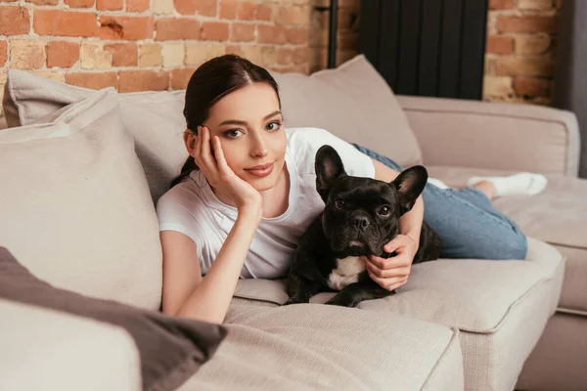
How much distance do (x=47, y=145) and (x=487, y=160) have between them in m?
2.33

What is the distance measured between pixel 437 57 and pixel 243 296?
258cm

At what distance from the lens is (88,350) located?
724 mm

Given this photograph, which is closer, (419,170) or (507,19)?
(419,170)

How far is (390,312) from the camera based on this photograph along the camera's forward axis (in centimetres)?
156

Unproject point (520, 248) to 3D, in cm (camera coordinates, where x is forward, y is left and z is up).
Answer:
(209, -63, -15)

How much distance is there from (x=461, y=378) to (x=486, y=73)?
2.84 meters

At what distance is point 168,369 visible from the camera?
74 cm

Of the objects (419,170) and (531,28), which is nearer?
(419,170)

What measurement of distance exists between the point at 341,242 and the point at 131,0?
131 cm

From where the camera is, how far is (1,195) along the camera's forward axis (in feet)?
3.67

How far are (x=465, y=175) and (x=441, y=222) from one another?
94 cm

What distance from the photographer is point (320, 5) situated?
4008mm

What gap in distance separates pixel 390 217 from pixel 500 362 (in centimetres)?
39

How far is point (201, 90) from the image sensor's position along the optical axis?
1597 mm

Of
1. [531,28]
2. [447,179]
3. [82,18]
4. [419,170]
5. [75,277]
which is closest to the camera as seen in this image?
[75,277]

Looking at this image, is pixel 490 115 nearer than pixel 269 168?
No

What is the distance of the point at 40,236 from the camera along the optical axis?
1.13 meters

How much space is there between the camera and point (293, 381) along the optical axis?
3.58 feet

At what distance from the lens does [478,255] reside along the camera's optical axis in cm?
209

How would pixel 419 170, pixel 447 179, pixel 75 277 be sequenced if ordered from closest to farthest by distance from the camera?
pixel 75 277 → pixel 419 170 → pixel 447 179

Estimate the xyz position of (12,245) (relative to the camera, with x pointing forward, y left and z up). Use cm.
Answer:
(109, 41, -7)

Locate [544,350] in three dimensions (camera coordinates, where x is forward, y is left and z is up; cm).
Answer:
(233, -78, -48)
